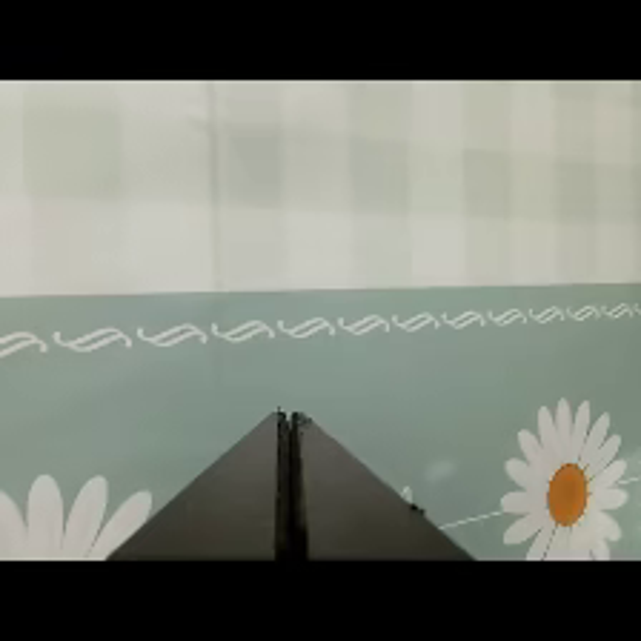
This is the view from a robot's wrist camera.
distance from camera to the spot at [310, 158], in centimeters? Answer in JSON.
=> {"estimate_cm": 33.8}
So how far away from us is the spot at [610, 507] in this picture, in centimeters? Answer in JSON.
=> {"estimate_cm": 45.7}
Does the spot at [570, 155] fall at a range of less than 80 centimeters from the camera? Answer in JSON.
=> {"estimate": true}
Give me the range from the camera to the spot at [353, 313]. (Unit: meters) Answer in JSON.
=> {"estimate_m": 0.352}
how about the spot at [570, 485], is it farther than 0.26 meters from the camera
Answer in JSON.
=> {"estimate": true}
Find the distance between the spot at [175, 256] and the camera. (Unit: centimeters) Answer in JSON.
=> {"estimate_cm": 30.4}
